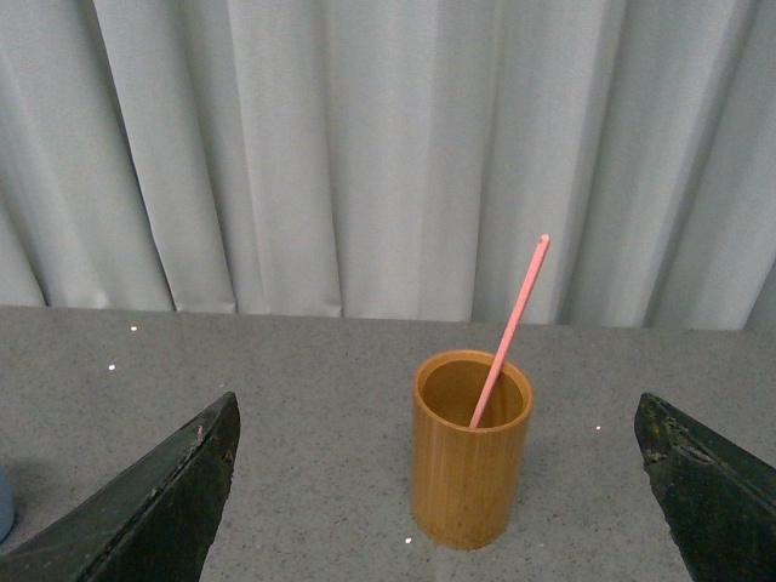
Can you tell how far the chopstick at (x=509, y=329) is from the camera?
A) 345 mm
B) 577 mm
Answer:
A) 345 mm
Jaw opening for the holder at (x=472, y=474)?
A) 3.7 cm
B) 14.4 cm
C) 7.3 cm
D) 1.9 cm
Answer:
C) 7.3 cm
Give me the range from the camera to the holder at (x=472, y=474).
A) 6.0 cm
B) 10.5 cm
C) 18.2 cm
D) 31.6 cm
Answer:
D) 31.6 cm
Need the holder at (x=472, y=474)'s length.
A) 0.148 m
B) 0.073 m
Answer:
A) 0.148 m
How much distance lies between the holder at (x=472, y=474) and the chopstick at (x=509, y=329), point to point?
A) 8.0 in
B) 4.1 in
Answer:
B) 4.1 in
